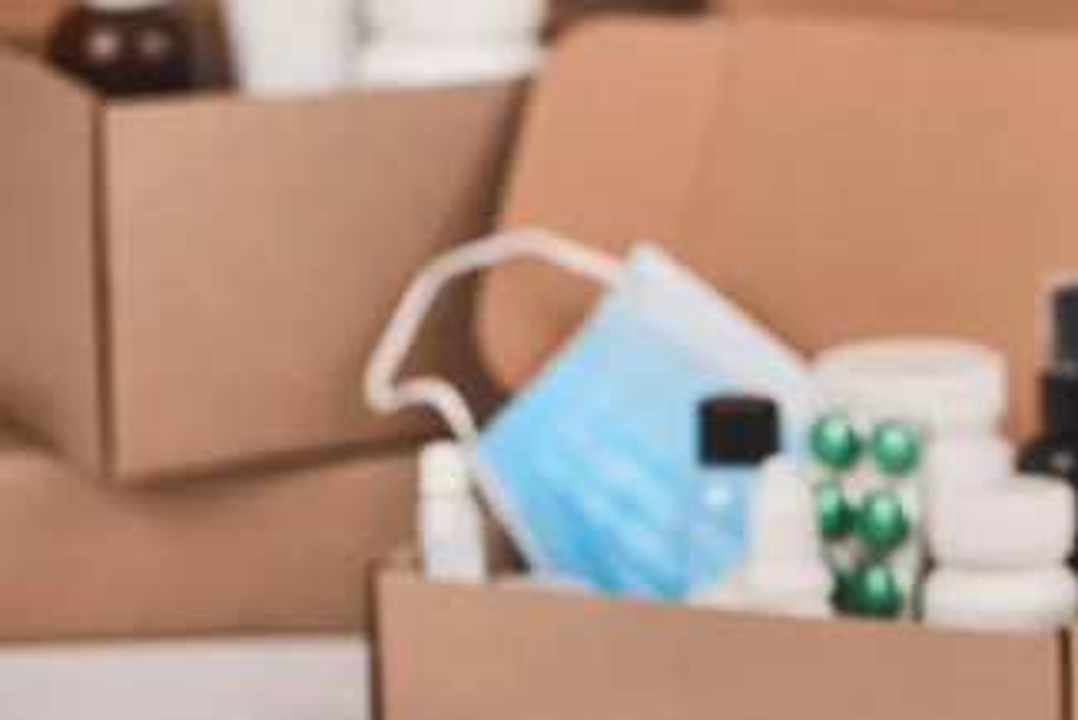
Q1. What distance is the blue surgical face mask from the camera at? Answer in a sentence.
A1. I'd say 1.50 m.

